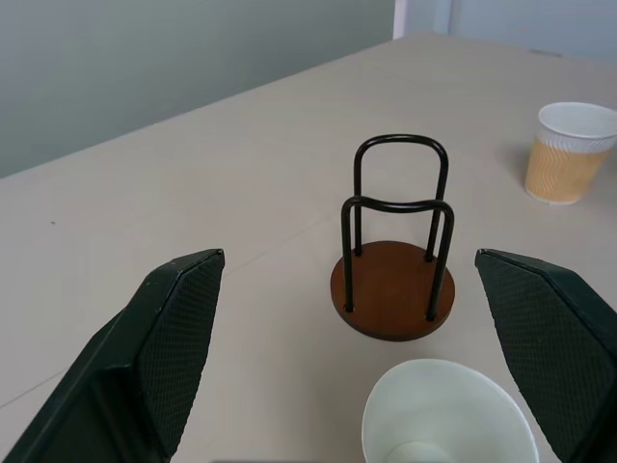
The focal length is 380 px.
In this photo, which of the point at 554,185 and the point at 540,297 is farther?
the point at 554,185

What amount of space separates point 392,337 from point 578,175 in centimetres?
24.6

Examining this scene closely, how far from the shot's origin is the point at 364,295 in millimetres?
319

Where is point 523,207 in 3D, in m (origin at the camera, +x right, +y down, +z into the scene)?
(0.223, -0.026, 0.391)

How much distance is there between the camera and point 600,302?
0.224ft

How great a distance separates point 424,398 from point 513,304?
13.7 centimetres

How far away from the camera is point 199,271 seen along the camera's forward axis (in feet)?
0.278

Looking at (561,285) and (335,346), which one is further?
(335,346)

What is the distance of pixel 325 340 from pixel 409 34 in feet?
3.013

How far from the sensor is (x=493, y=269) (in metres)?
0.097

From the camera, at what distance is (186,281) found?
0.077 m

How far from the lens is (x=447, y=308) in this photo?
301mm

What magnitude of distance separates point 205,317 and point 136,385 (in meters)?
0.031

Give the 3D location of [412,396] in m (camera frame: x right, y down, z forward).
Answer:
(0.055, 0.088, 0.200)

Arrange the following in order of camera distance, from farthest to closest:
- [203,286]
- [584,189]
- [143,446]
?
[584,189] → [203,286] → [143,446]

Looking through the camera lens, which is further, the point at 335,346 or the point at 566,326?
the point at 335,346

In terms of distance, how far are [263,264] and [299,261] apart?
35 mm

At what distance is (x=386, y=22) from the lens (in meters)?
0.948

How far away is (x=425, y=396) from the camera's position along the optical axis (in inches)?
7.89

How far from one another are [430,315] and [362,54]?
73.5 centimetres

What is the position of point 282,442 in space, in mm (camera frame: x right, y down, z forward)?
(-17, 137, 245)

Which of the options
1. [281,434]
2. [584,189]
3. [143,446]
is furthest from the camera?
[584,189]

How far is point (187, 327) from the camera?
76 mm
